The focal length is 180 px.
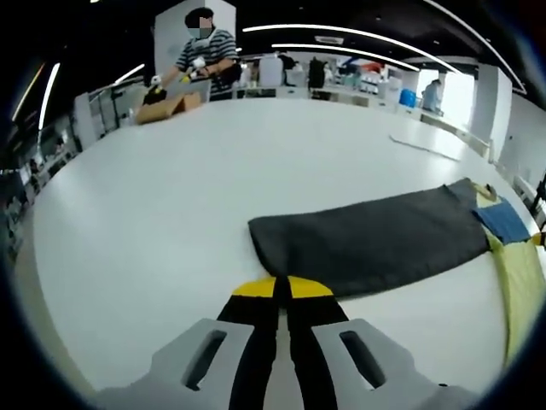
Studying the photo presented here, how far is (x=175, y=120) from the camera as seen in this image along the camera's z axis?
0.652 meters

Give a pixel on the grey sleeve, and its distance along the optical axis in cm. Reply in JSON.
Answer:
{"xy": [375, 239], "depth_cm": 14.9}

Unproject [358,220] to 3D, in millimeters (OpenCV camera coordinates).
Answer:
(79, 20, 169)

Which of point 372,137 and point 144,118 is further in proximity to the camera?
point 144,118

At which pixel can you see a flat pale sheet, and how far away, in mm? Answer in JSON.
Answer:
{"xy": [426, 146], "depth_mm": 394}

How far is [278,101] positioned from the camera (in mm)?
806

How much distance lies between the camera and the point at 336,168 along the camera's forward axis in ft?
0.861

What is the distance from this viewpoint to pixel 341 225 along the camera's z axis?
0.164 metres

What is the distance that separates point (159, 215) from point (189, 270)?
101 millimetres

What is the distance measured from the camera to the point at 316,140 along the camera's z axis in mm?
357

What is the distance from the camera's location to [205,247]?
15.8cm

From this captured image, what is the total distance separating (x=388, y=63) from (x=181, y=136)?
21.611 ft

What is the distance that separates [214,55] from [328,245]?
1.324 m

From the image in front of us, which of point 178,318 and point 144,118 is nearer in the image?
point 178,318

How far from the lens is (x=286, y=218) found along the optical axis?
0.574 ft

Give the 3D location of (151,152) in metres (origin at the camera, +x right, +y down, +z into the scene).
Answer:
(-0.329, -0.124, 0.364)

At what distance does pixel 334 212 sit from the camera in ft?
0.596

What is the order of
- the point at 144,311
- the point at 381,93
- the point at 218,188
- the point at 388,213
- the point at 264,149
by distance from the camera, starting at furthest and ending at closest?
the point at 381,93
the point at 264,149
the point at 218,188
the point at 388,213
the point at 144,311

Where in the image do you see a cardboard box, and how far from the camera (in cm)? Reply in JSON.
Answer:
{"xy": [166, 107], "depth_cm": 65.5}

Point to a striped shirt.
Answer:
(223,44)

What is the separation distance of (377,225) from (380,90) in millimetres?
2637
